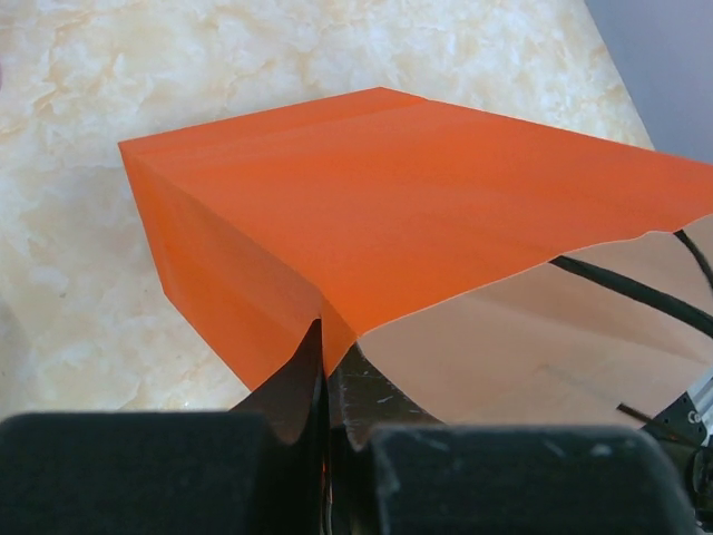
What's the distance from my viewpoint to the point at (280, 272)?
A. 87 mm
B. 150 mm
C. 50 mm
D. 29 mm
B. 150 mm
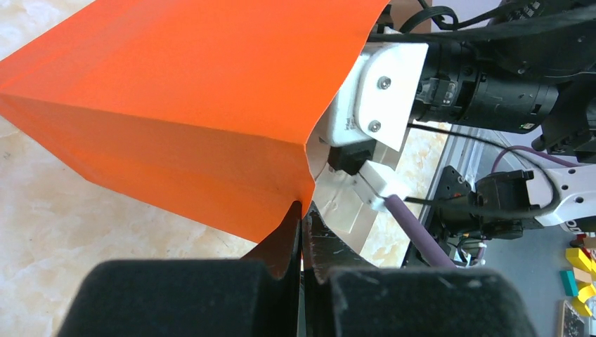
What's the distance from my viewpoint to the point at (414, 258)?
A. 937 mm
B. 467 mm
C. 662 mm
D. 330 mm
B. 467 mm
